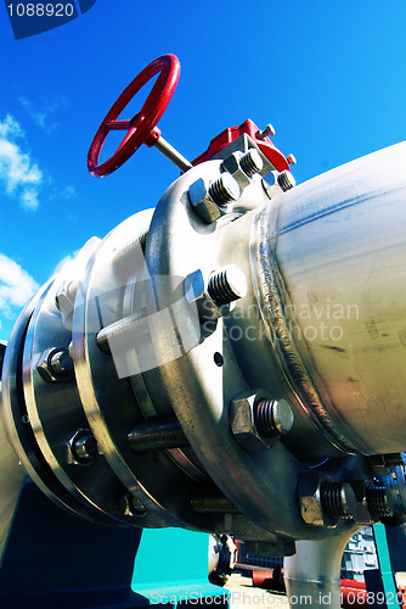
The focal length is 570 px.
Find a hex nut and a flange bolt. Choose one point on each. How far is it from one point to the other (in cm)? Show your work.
Hex nut: pixel (248, 422), depth ≈ 46.2 cm
Flange bolt: pixel (157, 436), depth ≈ 53.1 cm
Offset across the image ≈ 8.4 cm
Depth offset = 53.1 - 46.2 = 6.9 cm
Straight-line distance = sqrt(offset across the image^2 + depth offset^2) = sqrt(8.4^2 + 6.9^2) = 10.9 cm
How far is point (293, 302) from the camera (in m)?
0.485
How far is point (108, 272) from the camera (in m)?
0.604
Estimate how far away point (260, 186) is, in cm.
64.5
